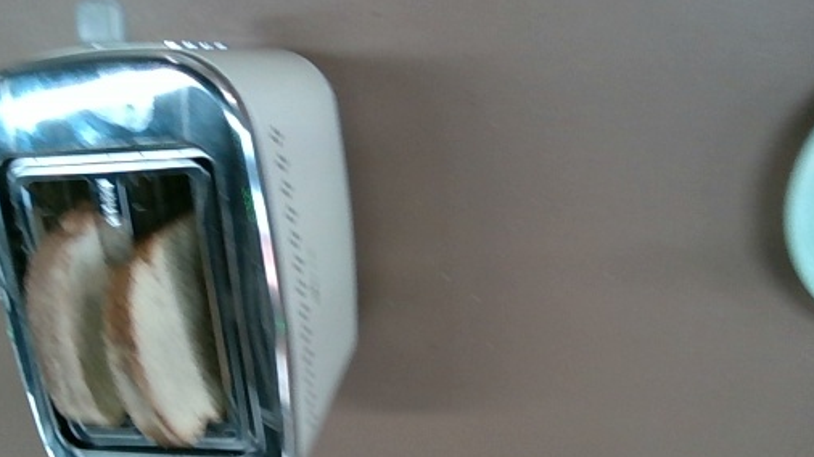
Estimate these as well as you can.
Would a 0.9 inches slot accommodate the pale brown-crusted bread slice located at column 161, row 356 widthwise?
No.
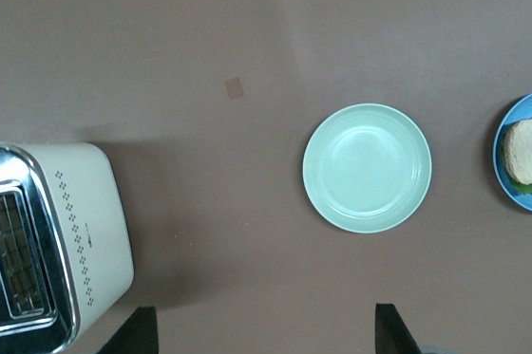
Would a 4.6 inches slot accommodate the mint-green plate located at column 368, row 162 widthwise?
No.
